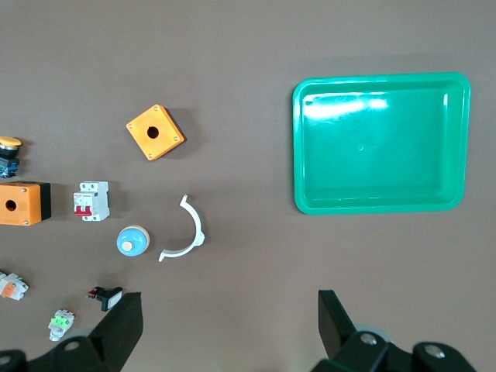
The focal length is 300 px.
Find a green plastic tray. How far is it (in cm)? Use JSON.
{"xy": [380, 139], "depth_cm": 59.8}
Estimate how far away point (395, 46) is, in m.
0.571
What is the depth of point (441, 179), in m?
0.605
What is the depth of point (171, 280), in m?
0.655
